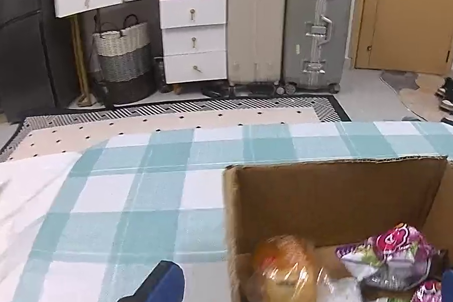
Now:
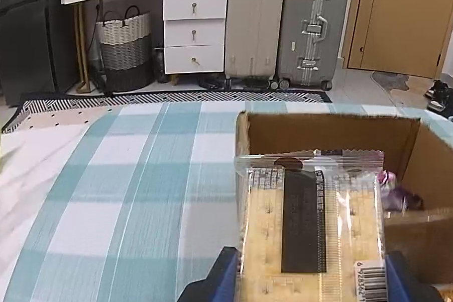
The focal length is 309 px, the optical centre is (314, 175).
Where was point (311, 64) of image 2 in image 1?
[317, 67]
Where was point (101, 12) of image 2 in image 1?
[98, 22]
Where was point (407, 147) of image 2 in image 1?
[430, 190]
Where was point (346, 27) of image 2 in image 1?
[352, 27]
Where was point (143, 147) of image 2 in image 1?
[129, 190]
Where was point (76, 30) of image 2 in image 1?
[74, 43]
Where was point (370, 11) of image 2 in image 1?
[376, 9]
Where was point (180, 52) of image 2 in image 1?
[180, 60]
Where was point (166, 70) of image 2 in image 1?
[168, 80]
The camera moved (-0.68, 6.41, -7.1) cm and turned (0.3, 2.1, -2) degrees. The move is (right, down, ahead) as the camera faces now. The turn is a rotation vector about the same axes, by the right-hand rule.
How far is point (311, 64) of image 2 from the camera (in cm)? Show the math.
Same point in image 1: (317, 67)
Lens distortion: too large to triangulate
Depth by eye: about 214.9 cm
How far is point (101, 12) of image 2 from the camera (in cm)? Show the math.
Same point in image 1: (98, 22)
Lens distortion: too large to triangulate
Depth by eye: about 173.5 cm
